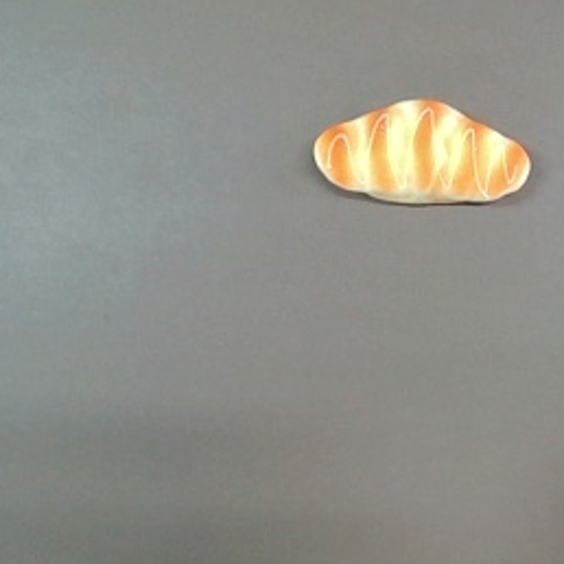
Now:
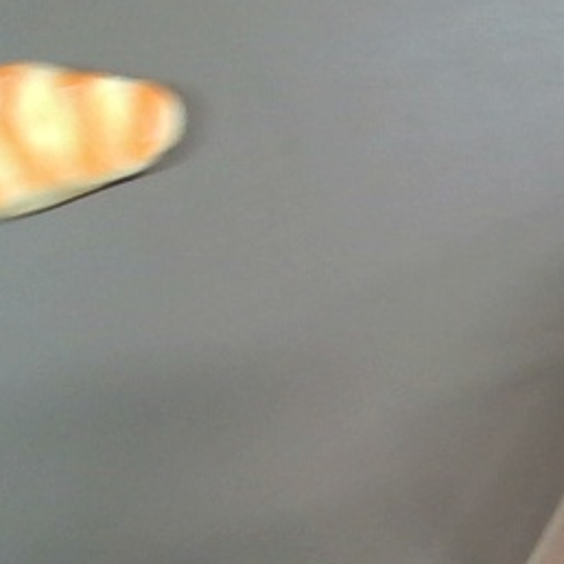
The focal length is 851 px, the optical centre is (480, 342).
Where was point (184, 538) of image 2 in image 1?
[403, 477]
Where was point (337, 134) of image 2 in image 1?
out of view
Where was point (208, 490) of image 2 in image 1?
[435, 448]
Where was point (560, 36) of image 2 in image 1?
out of view
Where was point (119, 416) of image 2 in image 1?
[397, 368]
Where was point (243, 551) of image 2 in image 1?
[440, 505]
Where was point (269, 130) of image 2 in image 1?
out of view
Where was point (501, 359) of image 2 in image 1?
out of view
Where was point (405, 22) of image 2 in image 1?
out of view
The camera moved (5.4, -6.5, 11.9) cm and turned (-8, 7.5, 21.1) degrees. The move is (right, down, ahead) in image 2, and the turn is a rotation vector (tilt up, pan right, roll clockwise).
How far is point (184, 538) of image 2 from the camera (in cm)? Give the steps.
In image 1: (403, 477)
Lens distortion: small
With the camera's turn undone = (403, 477) rotated by (8, -7.5, -21.1) degrees = (326, 400)
Disparity in x = 326 - 184 = 142 px
Pixels from centre = 326 - 480 = -154 px
Depth = (focal length × move right - pixels from centre × move ahead) / disparity = (851 × 5.4 - (-154) × 11.9) / 142 = (4595.4 - (-1832.6)) / 142 = 6428 / 142 = 45.3 cm
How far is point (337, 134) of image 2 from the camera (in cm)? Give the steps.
In image 1: out of view, so can't triangulate
Depth by eye ≈ 42.8 cm
